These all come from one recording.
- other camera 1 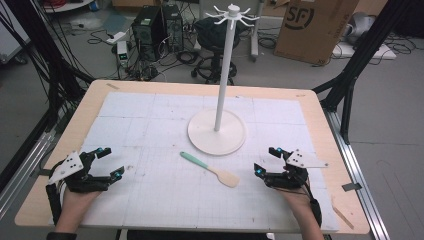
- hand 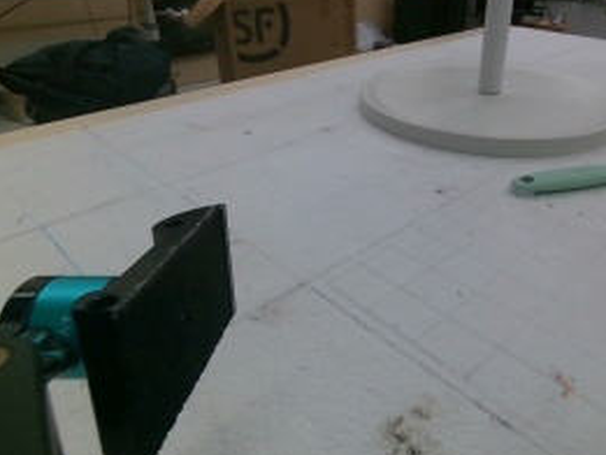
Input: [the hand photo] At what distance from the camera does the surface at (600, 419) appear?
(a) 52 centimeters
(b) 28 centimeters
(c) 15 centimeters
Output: (c)
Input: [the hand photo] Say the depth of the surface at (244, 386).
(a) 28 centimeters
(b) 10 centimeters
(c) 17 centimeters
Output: (c)
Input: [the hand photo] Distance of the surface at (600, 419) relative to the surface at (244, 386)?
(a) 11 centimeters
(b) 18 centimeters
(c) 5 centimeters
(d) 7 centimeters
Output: (a)
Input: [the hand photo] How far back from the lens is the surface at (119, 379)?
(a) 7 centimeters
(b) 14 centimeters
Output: (a)
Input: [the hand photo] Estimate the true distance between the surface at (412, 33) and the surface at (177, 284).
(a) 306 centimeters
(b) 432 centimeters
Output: (a)
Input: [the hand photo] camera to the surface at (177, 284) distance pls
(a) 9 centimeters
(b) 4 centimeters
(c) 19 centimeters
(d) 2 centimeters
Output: (a)
